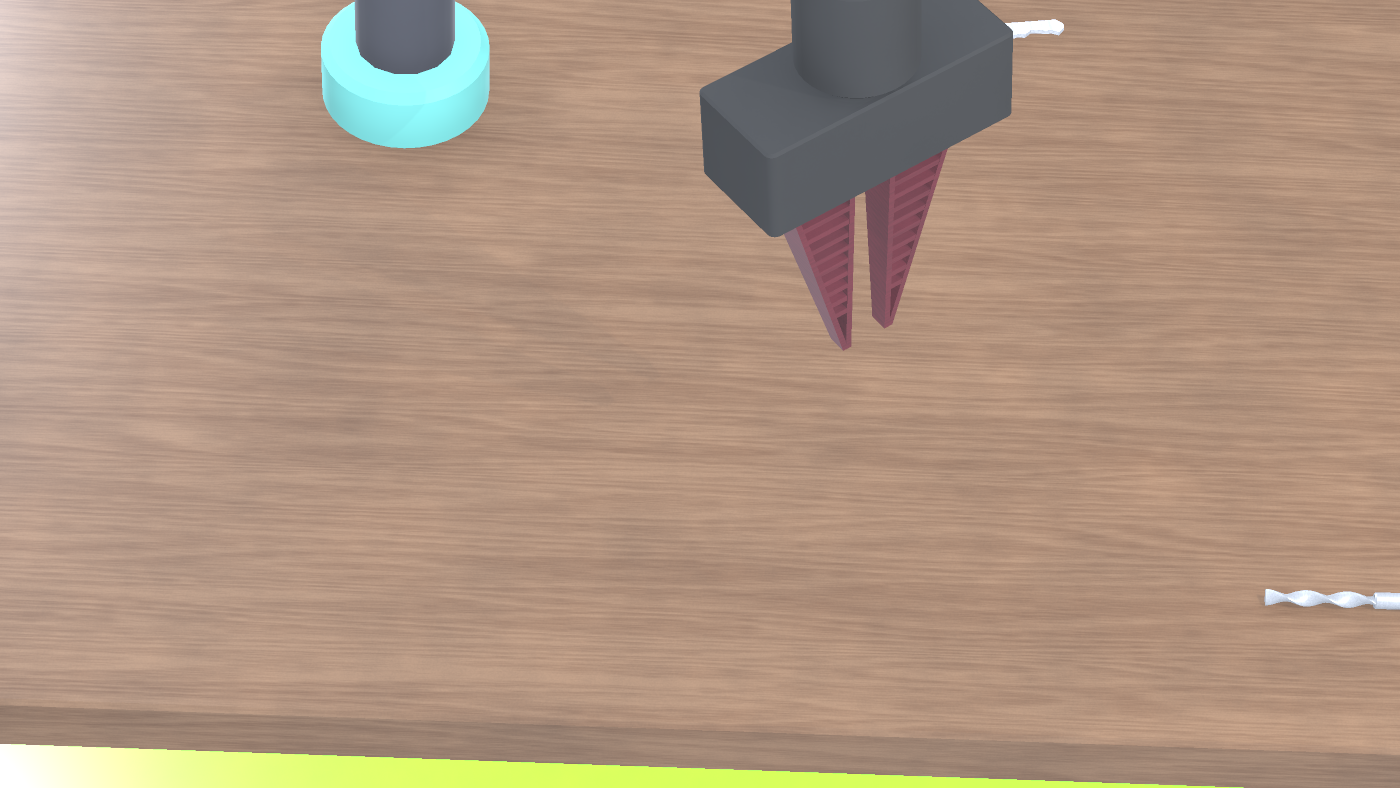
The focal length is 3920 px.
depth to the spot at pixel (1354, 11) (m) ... 1.89
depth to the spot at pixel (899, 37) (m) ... 1.47
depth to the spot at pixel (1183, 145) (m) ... 1.82
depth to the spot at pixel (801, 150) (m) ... 1.47
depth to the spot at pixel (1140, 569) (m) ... 1.65
